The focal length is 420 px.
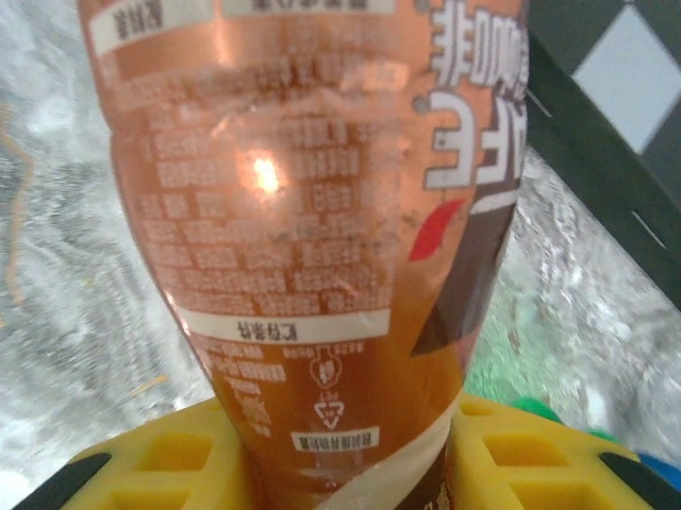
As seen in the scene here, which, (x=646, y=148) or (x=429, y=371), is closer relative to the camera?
(x=429, y=371)

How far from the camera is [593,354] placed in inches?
7.84

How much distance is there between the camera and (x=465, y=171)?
0.055 m

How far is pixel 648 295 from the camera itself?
0.681ft

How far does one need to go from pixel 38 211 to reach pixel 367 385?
133mm

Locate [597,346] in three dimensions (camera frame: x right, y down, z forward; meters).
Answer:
(0.122, 0.044, 0.200)

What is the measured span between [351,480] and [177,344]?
103mm

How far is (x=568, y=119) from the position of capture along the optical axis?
15.5cm

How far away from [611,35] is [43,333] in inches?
8.82

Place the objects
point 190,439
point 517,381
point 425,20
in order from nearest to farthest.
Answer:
point 425,20 → point 190,439 → point 517,381

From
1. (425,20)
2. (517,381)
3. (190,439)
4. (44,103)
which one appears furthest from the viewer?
(517,381)

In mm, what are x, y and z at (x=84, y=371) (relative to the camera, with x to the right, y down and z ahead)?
(-88, 39, 139)

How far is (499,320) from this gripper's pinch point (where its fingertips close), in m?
0.113

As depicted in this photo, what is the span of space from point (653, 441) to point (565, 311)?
88 mm

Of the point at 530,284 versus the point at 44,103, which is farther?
the point at 530,284

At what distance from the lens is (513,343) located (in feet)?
0.611

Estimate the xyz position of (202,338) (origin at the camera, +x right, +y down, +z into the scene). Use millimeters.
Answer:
(-21, 12, 61)

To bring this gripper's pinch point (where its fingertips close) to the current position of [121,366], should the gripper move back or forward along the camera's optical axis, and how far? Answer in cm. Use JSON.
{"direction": "forward", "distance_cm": 4.9}

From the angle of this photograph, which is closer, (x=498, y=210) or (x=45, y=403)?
(x=498, y=210)

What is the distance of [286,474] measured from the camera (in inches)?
2.59

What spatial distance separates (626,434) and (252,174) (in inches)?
9.33

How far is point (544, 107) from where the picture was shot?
0.521 ft

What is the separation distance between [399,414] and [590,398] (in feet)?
0.592

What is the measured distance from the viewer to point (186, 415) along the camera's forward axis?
0.076 metres

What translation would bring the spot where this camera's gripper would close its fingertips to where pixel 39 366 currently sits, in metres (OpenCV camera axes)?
(-0.102, 0.001, 0.043)

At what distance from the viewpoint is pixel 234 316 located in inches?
2.21

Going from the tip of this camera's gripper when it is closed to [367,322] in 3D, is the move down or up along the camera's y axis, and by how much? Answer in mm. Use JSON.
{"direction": "up", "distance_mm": 26}
